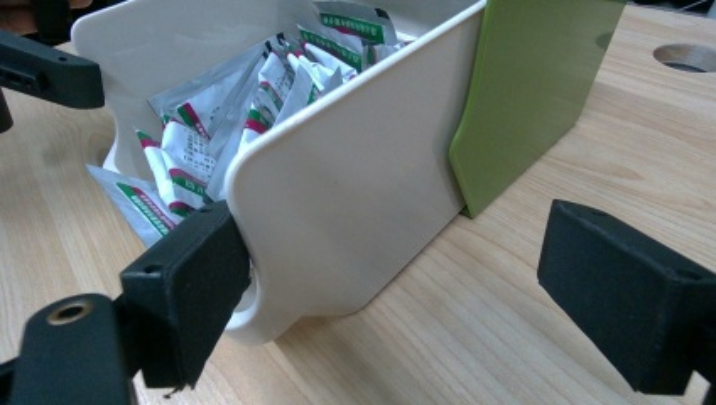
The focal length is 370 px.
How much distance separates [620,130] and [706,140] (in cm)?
4.6

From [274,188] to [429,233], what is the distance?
0.385 feet

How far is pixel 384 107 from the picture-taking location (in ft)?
0.354

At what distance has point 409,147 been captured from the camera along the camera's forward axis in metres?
0.128

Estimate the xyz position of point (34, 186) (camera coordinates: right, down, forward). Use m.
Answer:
(-0.233, -0.011, 0.263)

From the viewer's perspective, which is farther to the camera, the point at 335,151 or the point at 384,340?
the point at 384,340

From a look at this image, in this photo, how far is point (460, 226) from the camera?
0.658ft

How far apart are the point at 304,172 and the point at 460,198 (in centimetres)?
12.1

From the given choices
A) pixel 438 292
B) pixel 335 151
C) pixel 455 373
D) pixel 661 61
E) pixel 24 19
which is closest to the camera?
pixel 335 151

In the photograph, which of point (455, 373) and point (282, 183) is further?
point (455, 373)

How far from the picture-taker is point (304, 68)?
0.187 m

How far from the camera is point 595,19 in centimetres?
17.5

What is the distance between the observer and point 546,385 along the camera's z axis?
5.63 inches

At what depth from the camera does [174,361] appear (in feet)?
0.204

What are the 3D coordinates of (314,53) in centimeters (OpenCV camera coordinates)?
(-2.3, -8.1, 19.8)

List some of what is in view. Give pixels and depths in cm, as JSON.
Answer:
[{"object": "sleeve", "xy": [526, 93], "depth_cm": 16.2}]

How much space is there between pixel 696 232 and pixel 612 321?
0.164 m

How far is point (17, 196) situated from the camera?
0.842 ft
